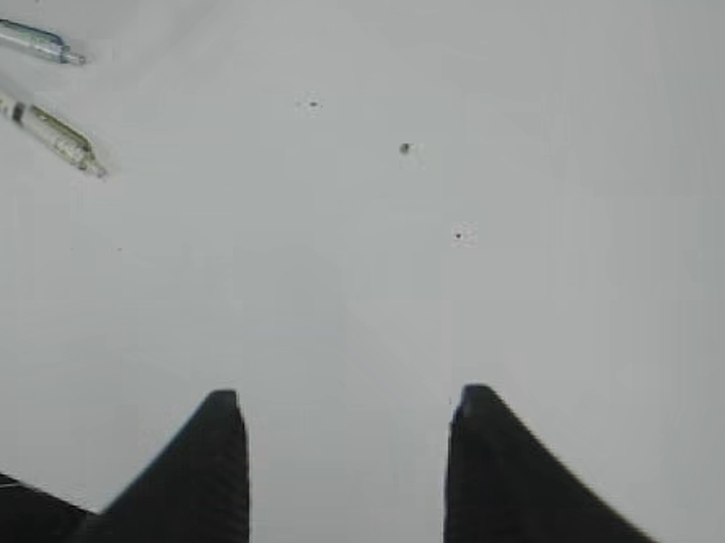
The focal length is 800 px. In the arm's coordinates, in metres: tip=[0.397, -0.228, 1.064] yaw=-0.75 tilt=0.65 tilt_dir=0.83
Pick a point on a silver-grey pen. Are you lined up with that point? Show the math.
Silver-grey pen: pixel (26, 38)
Spot straight below the gripper: (339, 417)
Offset right in the image ≈ -0.176 m
Offset up in the image ≈ 0.214 m
Image right, in the arm's axes = (cos(yaw), sin(yaw)) = (cos(-0.75), sin(-0.75)) = (0.732, -0.682)
Image up, in the arm's axes = (-sin(yaw), cos(yaw)) = (0.682, 0.732)
Move = offset right × image right + offset up × image up = -0.176 × (0.732, -0.682) + 0.214 × (0.682, 0.732) = (0.017, 0.277) m
New position = tip + move = (0.397, -0.228) + (0.017, 0.277) = (0.414, 0.049) m
Distance to move = √(0.017² + 0.277²) = 0.278 m
Lined up (within 0.02 m)? 0.278 ≥ 0.02, so no
